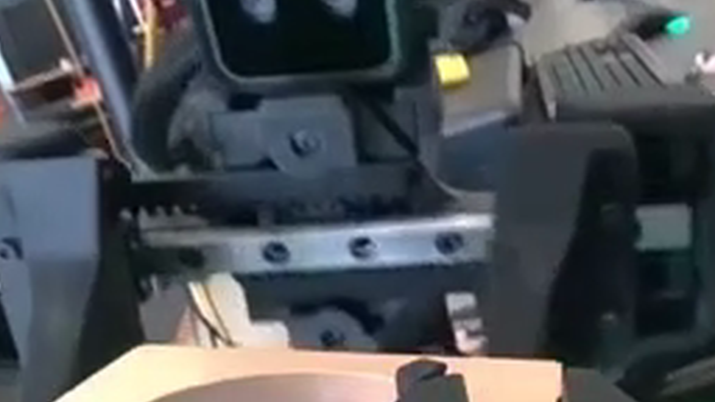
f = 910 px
Looking at the spot at pixel (x=342, y=168) and the spot at pixel (x=305, y=400), what sits nearer the lens is the spot at pixel (x=305, y=400).
The spot at pixel (x=272, y=291) sits deeper in the scene than the spot at pixel (x=654, y=118), by 1.2 in.
The actual distance between the spot at pixel (x=297, y=132) and the spot at pixel (x=272, y=291) is close to 1.6 in.
